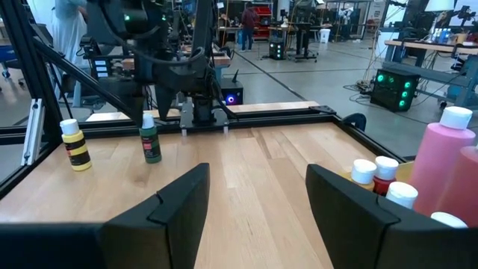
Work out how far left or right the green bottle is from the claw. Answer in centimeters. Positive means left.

18.5

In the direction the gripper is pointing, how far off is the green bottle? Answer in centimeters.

34.8

